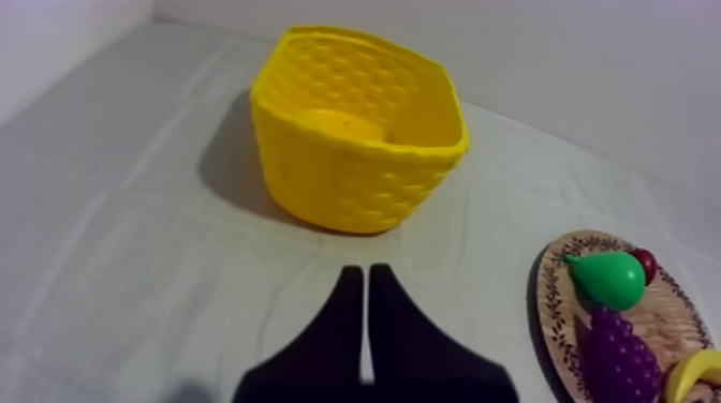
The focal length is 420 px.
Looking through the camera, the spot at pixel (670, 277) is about 486 mm away.
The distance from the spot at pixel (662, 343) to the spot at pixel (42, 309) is 633 mm.
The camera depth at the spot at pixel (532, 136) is 689 mm.
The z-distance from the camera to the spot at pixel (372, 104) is 522 mm.
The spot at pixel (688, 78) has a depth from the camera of 597 mm.
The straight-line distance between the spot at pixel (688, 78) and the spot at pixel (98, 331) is 967 mm.
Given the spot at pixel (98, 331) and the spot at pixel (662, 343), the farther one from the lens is the spot at pixel (662, 343).
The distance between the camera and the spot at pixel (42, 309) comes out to 241 mm.
